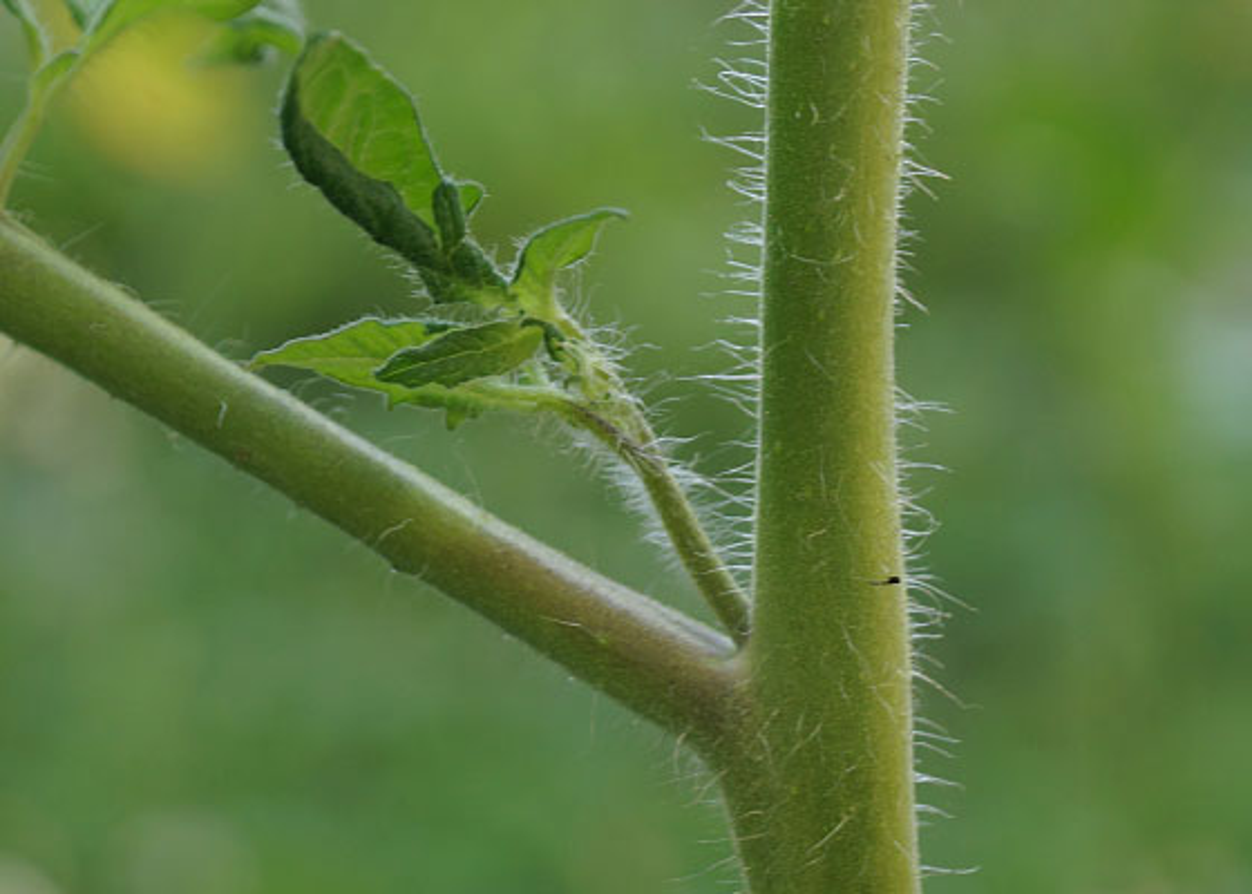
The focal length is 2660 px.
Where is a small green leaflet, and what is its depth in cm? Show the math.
Location: (383, 168)
Endpoints: (300, 56), (486, 305)
Size in pixels = sqrt((486 - 300)**2 + (305 - 56)**2) = 311 px
True size ~ 2.2 cm
Distance from the camera = focal length * true size / size in pixels = 2660 * 2.2 / 311 = 18.8 cm
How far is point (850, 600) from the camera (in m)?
0.20
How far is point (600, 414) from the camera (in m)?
0.20
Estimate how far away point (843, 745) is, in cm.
20.3
